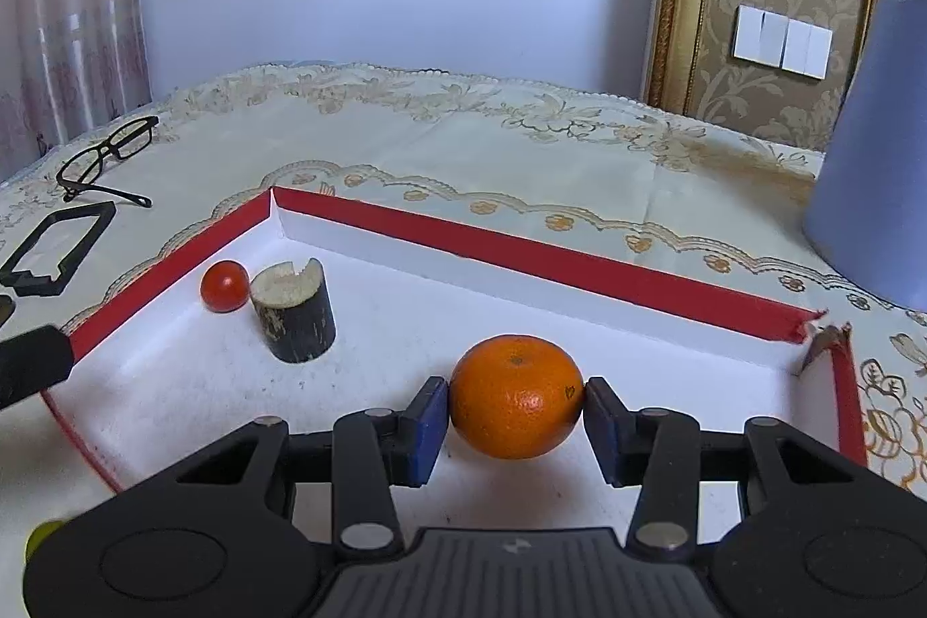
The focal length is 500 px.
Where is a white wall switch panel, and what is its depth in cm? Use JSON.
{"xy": [781, 40], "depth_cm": 67.5}
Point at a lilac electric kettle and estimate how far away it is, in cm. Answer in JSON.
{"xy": [924, 136], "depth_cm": 22.6}
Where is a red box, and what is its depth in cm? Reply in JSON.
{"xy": [521, 250], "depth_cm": 24.3}
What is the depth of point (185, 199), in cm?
33.3
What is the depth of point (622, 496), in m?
0.168
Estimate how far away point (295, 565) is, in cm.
4.8
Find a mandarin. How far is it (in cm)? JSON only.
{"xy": [516, 397], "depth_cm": 12.9}
